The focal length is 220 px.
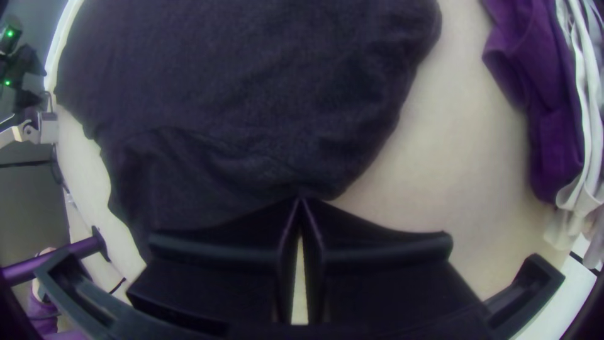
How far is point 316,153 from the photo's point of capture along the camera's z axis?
11.8 centimetres

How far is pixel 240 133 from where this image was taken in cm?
13.0

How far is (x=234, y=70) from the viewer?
0.130 metres

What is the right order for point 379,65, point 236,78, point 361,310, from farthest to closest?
point 236,78, point 379,65, point 361,310

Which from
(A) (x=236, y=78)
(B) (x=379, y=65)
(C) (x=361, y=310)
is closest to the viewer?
(C) (x=361, y=310)

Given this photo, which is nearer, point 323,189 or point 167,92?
point 323,189

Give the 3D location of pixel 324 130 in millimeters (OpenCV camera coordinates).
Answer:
(12, -8, 117)

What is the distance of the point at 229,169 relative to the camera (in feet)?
0.423

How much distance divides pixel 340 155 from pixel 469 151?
8.5cm

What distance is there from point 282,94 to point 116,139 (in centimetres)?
18.4

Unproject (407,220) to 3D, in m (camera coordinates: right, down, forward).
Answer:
(0.065, 0.047, 0.116)

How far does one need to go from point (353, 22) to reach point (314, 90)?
0.049m

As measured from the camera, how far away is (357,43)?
0.368ft

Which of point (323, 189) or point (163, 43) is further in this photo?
point (163, 43)

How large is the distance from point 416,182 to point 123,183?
24.8 cm

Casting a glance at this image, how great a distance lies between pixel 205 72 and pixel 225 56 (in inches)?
0.73

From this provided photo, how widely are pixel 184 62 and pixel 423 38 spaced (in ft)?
0.549

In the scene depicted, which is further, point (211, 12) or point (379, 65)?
point (211, 12)

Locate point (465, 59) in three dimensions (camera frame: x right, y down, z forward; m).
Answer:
(0.107, -0.055, 0.103)

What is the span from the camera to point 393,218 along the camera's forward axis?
0.118 m

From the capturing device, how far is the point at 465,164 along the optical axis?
0.107 meters

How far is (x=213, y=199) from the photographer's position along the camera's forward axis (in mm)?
139

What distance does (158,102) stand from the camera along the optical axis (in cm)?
14.6
